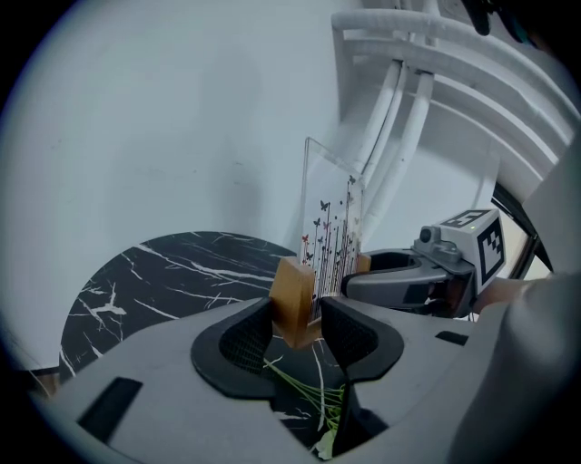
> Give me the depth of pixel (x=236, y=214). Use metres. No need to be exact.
I'd estimate 0.58 m.
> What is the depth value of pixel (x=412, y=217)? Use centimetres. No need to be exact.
61 cm.
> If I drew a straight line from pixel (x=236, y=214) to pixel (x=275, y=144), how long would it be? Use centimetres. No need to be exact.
I get 36 cm.
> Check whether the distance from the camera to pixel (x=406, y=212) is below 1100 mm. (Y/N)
Y
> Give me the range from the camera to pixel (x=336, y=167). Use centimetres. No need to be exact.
It's 10 cm away.
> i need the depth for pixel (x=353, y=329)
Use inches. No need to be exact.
The depth is 3 in.
